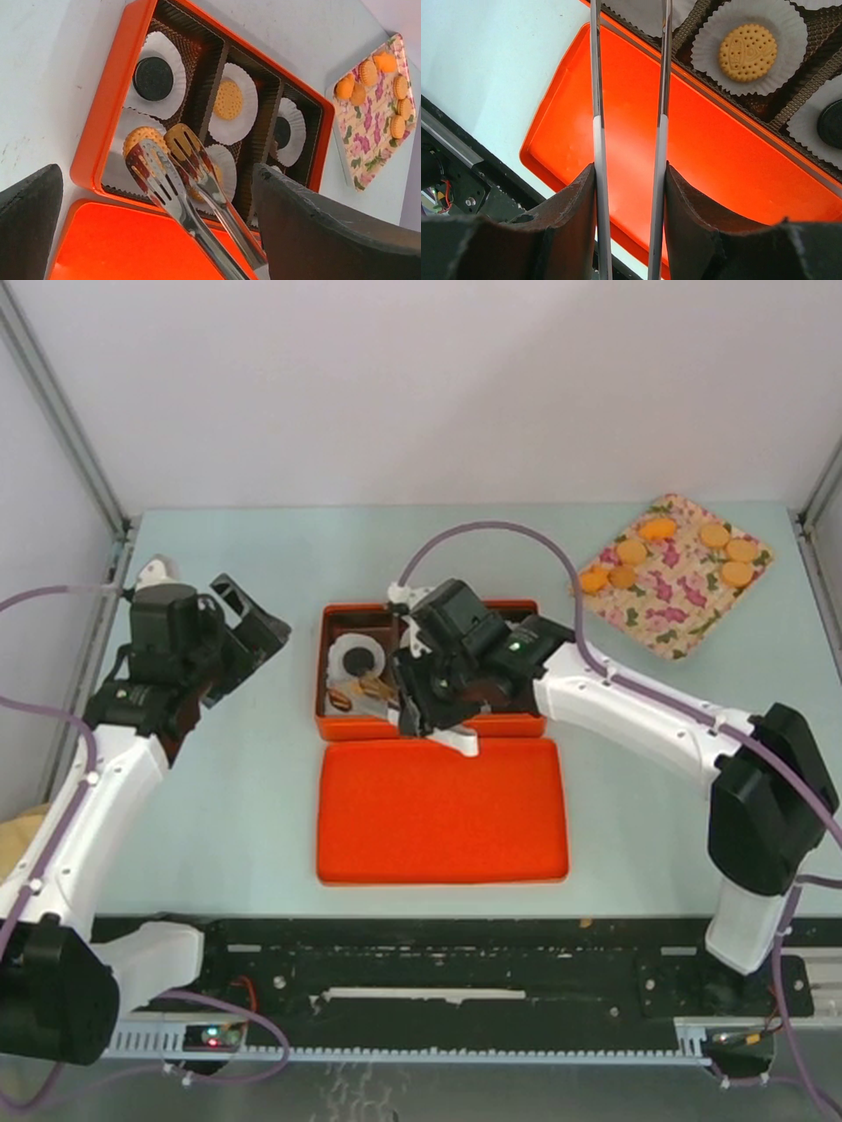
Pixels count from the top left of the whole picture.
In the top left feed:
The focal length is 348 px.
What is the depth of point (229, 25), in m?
0.441
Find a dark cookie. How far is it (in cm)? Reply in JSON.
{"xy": [153, 79], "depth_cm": 36.0}
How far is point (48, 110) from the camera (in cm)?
31.4
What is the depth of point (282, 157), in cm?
47.5
